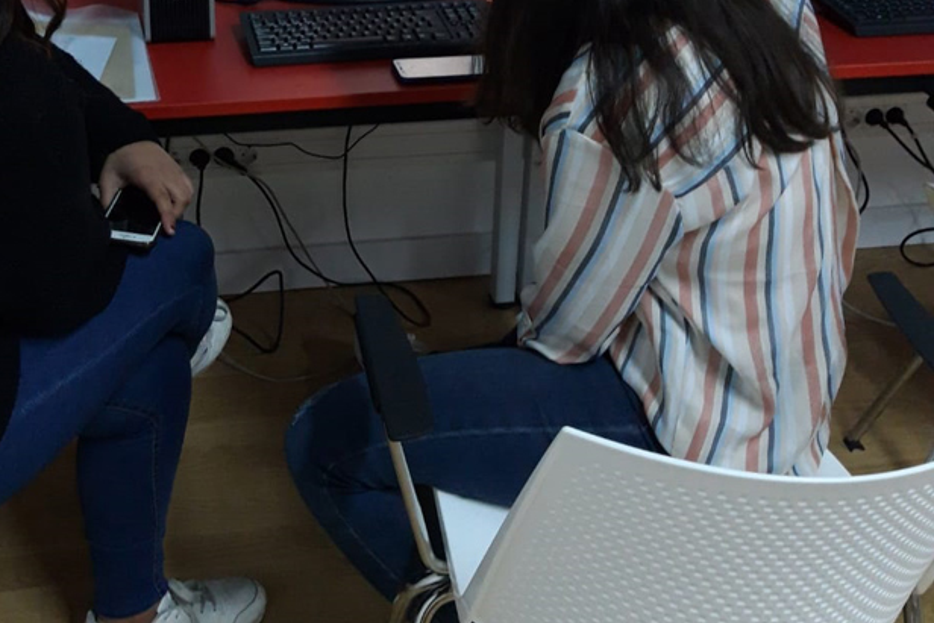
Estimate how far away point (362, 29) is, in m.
1.771
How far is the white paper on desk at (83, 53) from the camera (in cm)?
175.5
